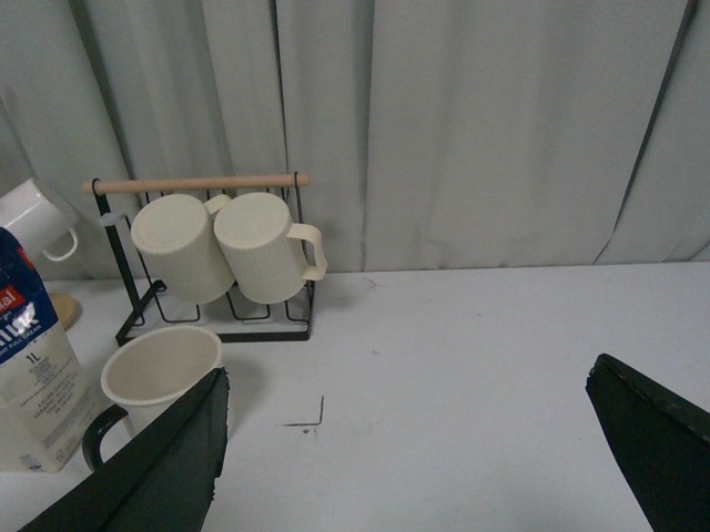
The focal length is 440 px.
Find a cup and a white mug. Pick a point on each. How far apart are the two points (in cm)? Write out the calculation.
Cup: at (36, 218), depth ≈ 46.8 cm
White mug: at (257, 233), depth ≈ 41.7 cm
Gap across the image ≈ 25.1 cm
Depth gap = 46.8 - 41.7 = 5.1 cm
Distance = sqrt(gap across the image^2 + depth gap^2) = sqrt(25.1^2 + 5.1^2) = 25.6 cm
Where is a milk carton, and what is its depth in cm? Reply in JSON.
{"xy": [48, 399], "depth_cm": 35.2}
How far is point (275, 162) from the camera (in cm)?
52.3
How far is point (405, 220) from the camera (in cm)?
58.3
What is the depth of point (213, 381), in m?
0.091
